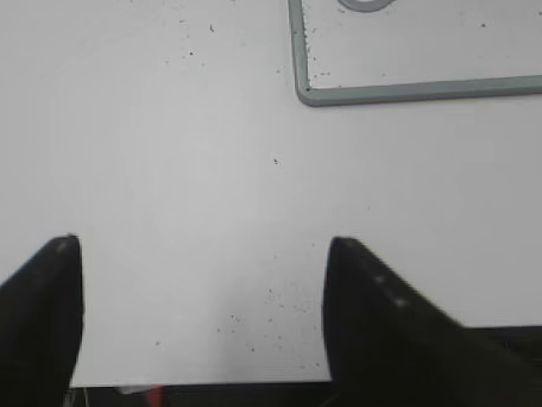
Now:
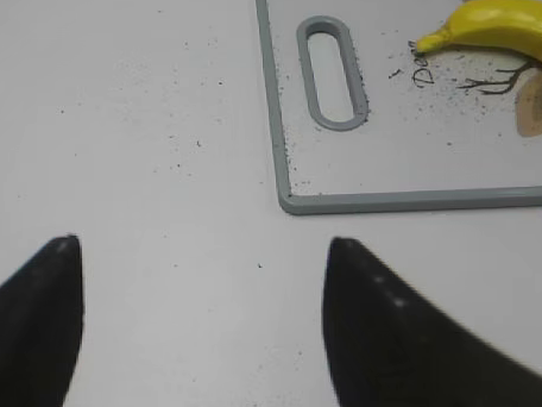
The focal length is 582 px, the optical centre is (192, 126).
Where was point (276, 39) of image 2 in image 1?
out of view
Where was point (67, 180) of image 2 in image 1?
[75, 72]
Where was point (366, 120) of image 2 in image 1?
out of view
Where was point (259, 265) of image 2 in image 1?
[276, 160]
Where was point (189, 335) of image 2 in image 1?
[207, 231]
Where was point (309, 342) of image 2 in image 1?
[322, 236]
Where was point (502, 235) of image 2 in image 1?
[526, 126]
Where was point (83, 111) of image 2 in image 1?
out of view
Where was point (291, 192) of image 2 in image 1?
[310, 85]
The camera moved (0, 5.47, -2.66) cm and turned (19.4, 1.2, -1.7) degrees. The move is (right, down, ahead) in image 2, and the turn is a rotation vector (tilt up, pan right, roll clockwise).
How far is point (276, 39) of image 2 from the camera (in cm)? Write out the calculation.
In image 1: out of view, so can't triangulate
Estimated depth ≈ 45.8 cm
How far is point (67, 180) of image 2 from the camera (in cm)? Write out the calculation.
In image 1: (75, 72)
Lens distortion: small
With the camera's turn undone = (75, 72) rotated by (-19.4, -1.2, 1.7) degrees = (58, 269)
Shift in y = 269 - 180 = 89 px
Pixels from centre = 269 - 126 = 143 px
Depth = (focal length · move down - pixels from centre · move ahead) / shift = (582 · 5.47 - 143 · (-2.66)) / 89 = (3183.54 - (-380.38)) / 89 = 3563.92 / 89 = 40.0 cm
